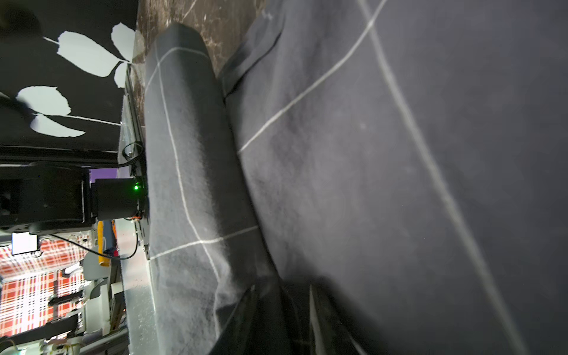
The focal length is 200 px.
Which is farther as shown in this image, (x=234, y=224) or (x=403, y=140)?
(x=234, y=224)

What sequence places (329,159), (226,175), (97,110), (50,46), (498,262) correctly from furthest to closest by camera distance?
(97,110) → (50,46) → (226,175) → (329,159) → (498,262)

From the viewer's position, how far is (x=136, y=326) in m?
0.46

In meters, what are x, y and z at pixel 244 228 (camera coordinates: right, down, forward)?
(-0.018, 0.022, 0.100)

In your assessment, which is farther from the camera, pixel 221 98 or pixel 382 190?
pixel 221 98

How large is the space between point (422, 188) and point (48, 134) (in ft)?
2.53

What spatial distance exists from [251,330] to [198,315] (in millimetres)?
46

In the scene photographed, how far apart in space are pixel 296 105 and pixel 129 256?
599 millimetres

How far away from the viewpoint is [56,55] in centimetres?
40.1

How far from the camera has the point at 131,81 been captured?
1.514ft

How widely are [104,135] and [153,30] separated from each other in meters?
0.39

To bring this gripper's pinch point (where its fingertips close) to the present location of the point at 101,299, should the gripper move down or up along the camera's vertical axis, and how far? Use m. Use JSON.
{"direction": "down", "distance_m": 0.362}

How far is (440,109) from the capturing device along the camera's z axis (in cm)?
5.6

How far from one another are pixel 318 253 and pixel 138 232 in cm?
42.3

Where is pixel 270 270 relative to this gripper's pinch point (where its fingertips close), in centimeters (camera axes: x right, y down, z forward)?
(-0.6, -0.9, 0.3)

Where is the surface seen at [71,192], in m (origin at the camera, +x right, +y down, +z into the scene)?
(-0.281, 0.014, 0.266)

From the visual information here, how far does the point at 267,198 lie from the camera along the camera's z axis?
0.10m

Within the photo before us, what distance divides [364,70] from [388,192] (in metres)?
0.04

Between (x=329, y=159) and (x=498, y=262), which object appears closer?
(x=498, y=262)

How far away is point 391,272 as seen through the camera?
2.69 inches

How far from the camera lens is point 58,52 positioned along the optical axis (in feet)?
1.31

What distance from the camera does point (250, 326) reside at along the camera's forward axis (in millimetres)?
71

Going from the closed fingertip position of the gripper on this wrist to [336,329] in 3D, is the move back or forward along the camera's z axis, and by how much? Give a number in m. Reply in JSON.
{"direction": "back", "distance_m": 0.029}

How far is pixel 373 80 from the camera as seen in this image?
2.66 inches

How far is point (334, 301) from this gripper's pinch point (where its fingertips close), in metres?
0.03

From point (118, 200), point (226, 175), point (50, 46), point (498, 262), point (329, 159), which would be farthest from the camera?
point (50, 46)

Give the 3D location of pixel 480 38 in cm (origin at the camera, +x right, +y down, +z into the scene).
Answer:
(5.1, -3.4, 5.1)
